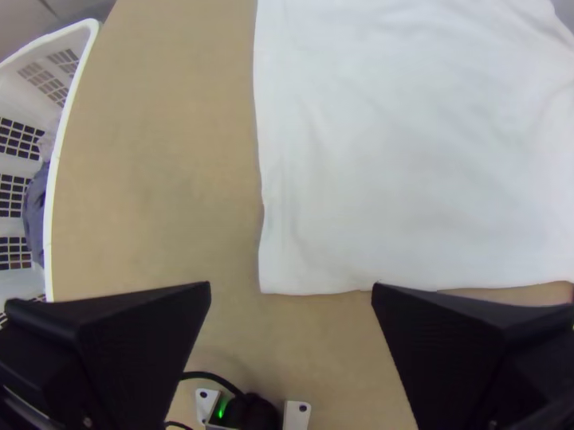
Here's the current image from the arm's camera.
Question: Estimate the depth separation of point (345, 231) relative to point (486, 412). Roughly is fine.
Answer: about 193 millimeters

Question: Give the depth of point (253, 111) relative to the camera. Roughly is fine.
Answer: about 234 millimeters

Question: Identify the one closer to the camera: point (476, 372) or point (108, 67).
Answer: point (476, 372)

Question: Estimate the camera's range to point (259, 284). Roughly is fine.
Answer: about 229 millimeters

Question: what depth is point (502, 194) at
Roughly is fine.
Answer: about 224 millimeters

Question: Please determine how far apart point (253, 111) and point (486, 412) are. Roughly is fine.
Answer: about 251 millimeters

